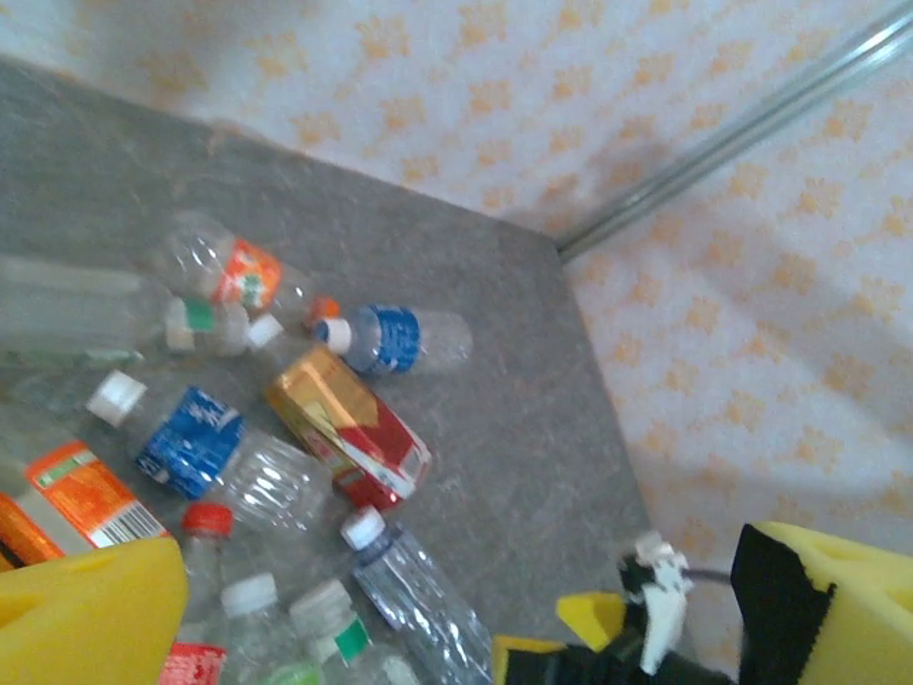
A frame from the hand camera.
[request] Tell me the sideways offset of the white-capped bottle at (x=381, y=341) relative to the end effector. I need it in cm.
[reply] left: 6.7 cm
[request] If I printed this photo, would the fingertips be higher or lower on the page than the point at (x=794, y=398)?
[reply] lower
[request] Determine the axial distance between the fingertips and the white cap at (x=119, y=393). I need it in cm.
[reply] approx. 22.8 cm
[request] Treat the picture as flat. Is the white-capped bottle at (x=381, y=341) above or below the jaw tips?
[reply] above
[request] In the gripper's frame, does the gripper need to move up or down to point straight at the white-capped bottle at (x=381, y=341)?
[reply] down
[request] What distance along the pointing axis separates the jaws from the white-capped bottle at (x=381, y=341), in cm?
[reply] approx. 37.6 cm
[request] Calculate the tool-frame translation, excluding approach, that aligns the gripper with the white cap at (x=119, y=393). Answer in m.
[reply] left: 0.212 m / down: 0.108 m
